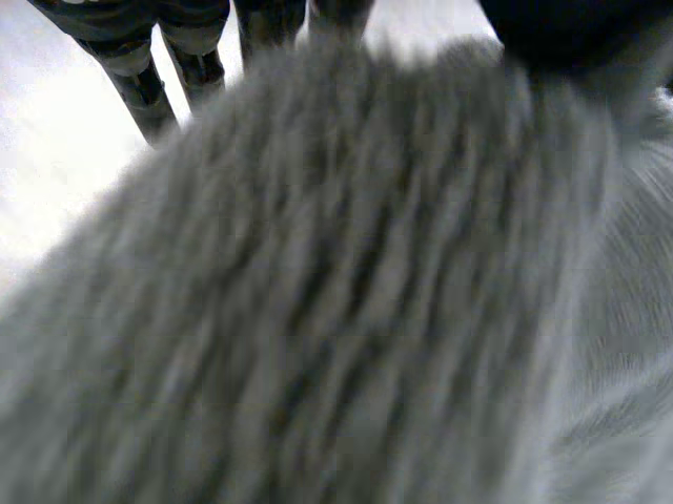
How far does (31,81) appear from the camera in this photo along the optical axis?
85.7 centimetres

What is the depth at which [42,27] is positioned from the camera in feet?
3.022

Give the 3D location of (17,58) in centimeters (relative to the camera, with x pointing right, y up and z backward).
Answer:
(-68.4, 42.3, -87.6)

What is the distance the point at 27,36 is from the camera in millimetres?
905

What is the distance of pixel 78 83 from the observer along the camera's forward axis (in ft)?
2.859

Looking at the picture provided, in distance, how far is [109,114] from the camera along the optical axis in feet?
2.784

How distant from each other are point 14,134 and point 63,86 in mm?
148

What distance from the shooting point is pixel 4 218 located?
28.19 inches

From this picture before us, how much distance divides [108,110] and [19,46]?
10.43 inches

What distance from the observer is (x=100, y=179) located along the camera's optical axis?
2.556 ft

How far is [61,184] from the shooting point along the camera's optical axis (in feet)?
2.499

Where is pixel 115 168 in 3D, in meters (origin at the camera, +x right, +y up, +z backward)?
(-0.431, 0.169, -0.794)
